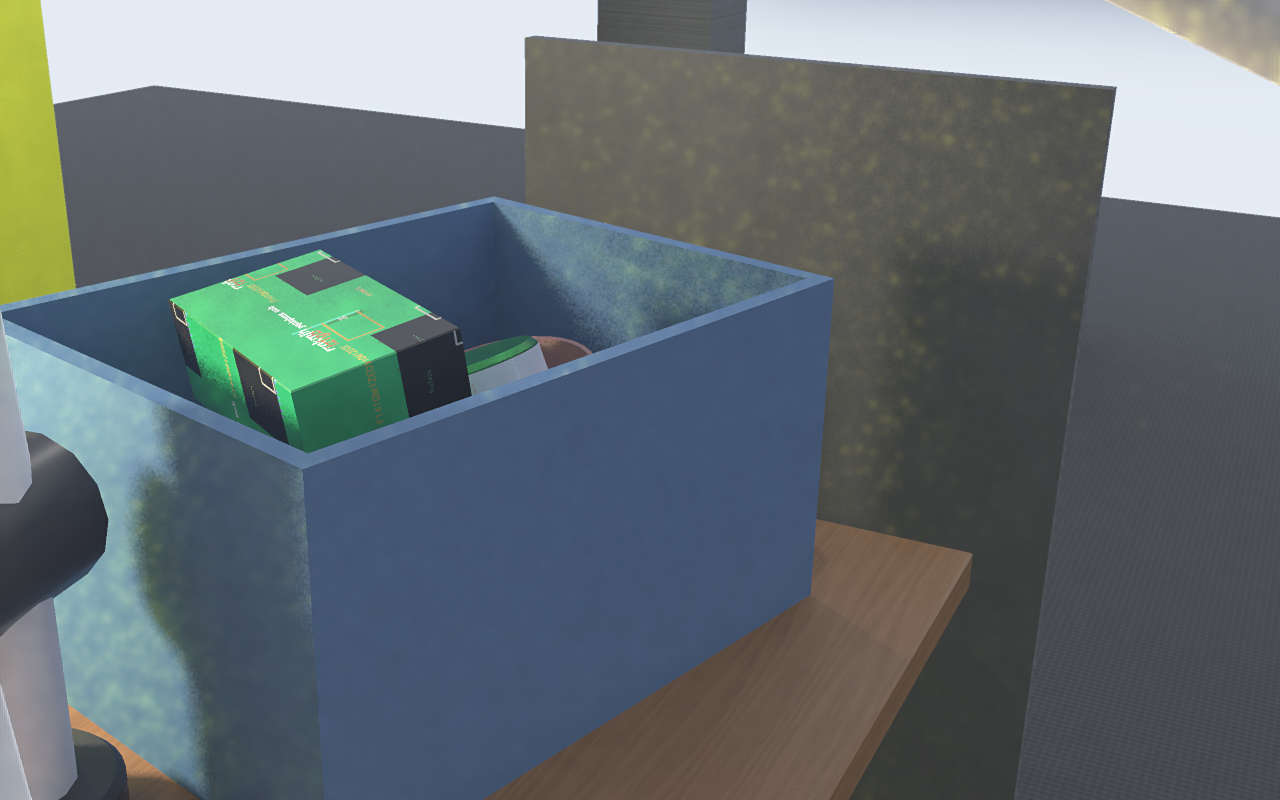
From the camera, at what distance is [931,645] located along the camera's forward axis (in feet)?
3.129

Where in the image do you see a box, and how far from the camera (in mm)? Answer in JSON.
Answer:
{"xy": [316, 352], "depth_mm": 750}

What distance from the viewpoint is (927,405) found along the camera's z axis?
1.354 meters

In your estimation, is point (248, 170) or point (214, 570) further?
point (248, 170)

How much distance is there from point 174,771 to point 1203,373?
307.8cm

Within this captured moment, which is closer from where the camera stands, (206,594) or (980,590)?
(206,594)

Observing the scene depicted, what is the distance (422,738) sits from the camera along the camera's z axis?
27.88 inches

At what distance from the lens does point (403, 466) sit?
651 millimetres

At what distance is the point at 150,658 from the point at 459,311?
1.276 ft

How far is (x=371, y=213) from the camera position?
463.6cm

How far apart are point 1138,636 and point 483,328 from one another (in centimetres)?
153.2

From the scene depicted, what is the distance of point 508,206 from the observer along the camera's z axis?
104.8cm

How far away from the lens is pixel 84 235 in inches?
169.52

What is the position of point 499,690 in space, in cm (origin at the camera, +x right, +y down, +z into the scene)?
(-7.2, 14.9, 74.4)

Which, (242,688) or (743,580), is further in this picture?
(743,580)

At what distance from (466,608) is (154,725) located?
0.192m

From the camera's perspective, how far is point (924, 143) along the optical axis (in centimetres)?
127.7

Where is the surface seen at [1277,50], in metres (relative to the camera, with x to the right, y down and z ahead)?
(0.153, -0.084, 0.348)
